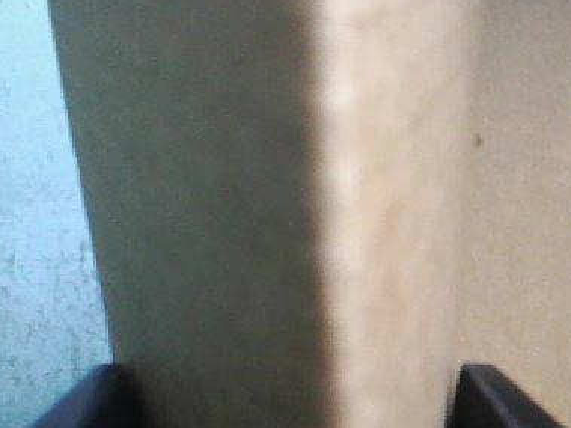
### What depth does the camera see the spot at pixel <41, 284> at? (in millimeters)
337 millimeters

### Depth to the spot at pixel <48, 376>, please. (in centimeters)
32.2 centimeters

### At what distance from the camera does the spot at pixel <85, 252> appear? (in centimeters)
35.1 centimeters

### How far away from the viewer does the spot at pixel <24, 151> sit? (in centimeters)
36.0 centimeters

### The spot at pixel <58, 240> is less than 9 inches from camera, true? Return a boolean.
false

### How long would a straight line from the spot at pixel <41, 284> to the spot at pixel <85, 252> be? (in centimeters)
2.5 centimeters

